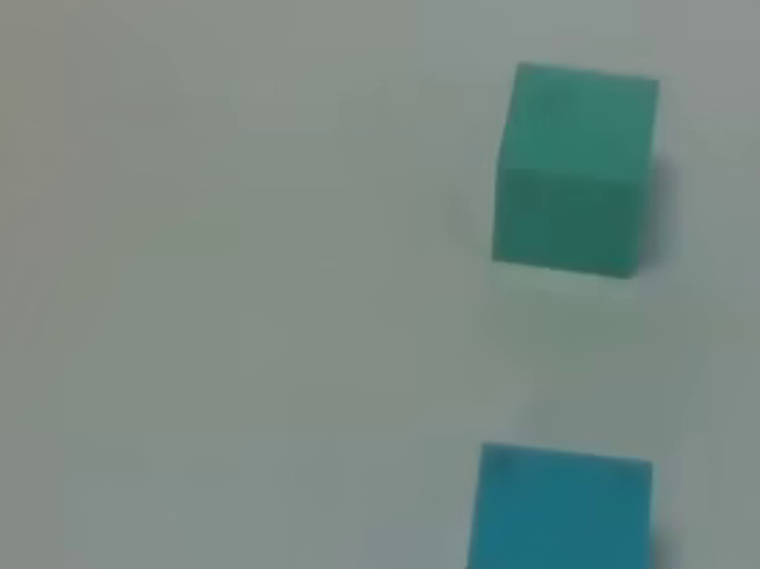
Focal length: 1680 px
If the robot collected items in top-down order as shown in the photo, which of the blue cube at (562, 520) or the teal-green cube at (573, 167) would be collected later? the blue cube
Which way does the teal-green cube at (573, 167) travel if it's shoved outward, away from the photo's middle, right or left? right
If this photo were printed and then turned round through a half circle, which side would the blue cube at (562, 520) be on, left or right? left
